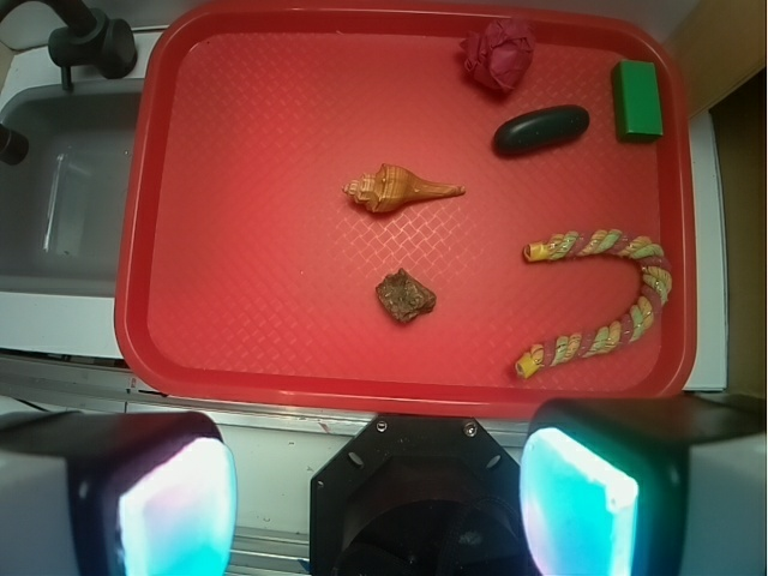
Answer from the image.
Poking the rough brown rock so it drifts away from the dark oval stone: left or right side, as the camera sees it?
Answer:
Right.
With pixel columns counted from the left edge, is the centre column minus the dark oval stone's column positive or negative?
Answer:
Negative.
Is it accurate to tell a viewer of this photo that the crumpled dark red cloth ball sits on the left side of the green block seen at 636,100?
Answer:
Yes.
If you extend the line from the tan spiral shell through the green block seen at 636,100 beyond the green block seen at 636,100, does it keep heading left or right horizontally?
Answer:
Right.
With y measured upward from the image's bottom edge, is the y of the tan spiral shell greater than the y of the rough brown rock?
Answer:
Yes.
